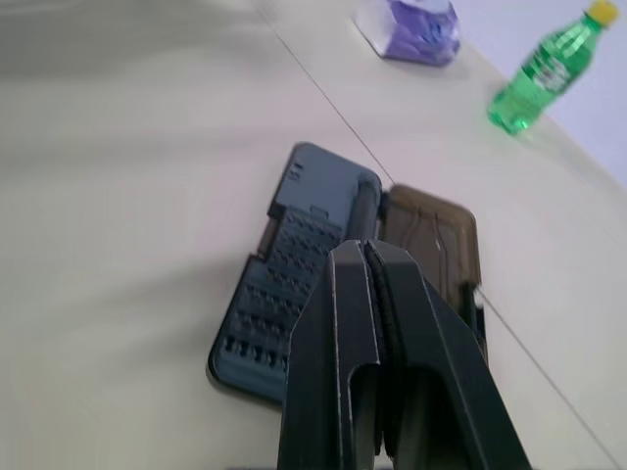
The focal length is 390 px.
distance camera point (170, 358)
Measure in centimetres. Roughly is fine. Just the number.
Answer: 19
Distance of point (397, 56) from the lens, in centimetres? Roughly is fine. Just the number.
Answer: 50
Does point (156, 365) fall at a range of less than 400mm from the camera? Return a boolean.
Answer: True
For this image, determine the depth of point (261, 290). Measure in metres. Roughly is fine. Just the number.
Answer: 0.22
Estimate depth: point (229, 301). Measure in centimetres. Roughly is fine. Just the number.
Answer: 22
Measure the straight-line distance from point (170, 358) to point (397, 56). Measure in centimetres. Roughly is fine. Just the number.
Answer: 46
